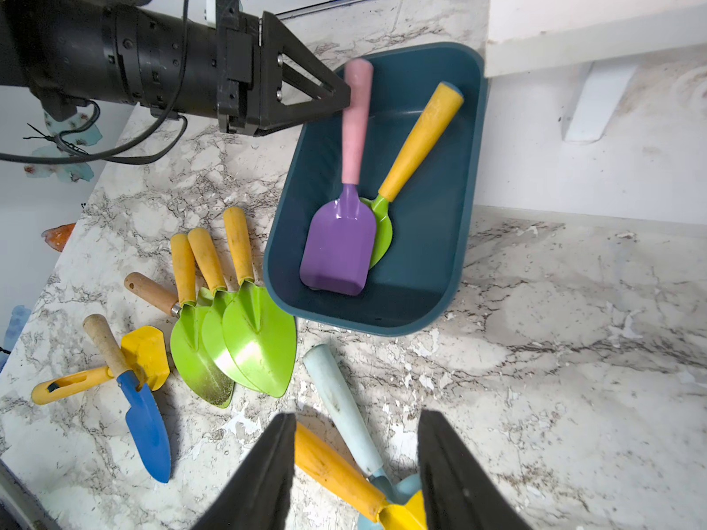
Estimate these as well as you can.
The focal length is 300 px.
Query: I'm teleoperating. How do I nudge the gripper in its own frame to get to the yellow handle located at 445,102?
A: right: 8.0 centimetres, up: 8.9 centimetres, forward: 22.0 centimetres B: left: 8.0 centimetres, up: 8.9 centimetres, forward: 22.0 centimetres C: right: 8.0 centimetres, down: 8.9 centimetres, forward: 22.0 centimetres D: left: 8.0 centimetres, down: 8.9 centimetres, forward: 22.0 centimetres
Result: A
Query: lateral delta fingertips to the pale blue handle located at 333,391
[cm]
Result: left: 1.3 centimetres
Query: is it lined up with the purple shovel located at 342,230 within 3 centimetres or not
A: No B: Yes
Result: B
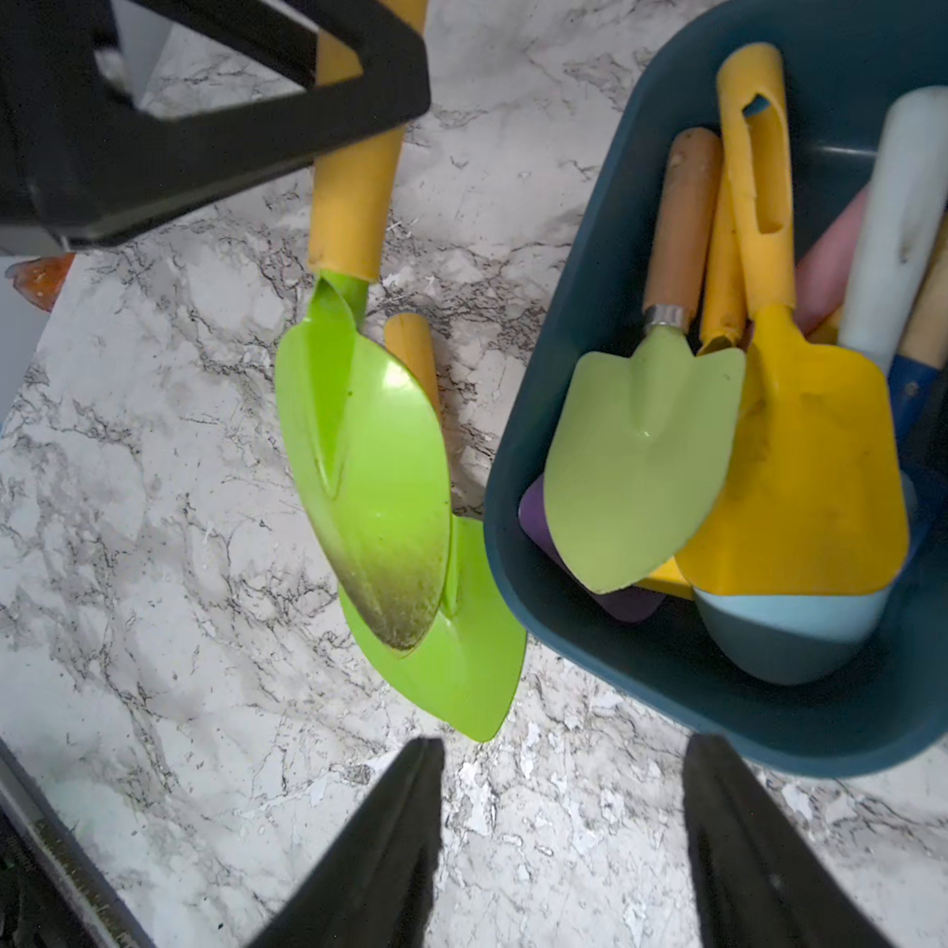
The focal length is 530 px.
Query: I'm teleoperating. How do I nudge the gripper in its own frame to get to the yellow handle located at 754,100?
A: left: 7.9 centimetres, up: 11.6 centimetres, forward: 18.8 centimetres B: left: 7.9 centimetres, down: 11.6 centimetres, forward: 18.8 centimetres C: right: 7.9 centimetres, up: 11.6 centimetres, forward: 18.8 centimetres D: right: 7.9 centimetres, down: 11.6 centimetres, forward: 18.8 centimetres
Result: C
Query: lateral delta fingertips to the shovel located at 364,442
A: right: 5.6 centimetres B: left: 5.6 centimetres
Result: B
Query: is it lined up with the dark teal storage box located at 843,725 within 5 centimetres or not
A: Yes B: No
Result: B
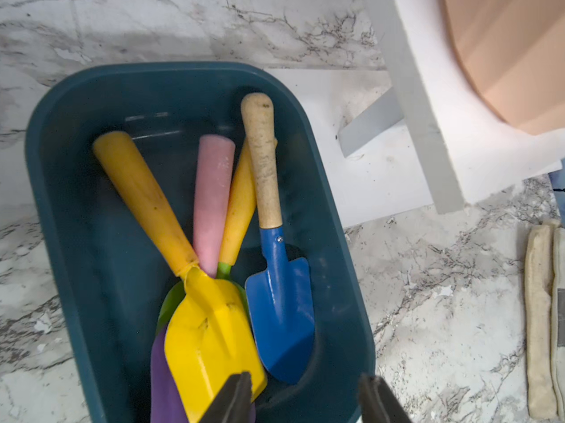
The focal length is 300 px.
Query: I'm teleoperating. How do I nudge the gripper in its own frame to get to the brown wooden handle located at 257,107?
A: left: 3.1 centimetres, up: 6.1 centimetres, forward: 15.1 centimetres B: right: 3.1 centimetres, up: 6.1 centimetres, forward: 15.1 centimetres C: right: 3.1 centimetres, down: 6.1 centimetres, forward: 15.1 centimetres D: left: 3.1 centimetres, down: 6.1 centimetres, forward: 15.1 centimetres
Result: A
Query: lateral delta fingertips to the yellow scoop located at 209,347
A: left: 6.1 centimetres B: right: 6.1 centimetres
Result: A
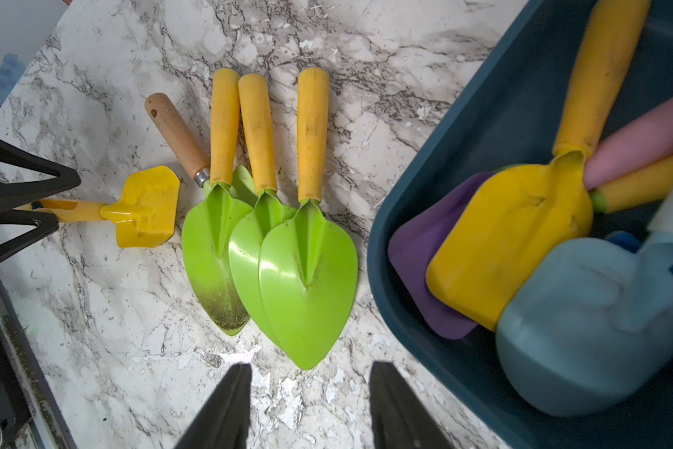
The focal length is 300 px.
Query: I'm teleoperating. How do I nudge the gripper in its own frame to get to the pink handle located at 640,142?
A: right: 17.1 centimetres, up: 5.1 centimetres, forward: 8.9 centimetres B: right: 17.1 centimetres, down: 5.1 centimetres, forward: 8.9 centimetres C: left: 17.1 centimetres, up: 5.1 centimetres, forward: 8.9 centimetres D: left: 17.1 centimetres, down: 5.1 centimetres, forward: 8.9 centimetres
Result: A
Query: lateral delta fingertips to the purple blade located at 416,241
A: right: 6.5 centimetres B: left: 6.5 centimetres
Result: A
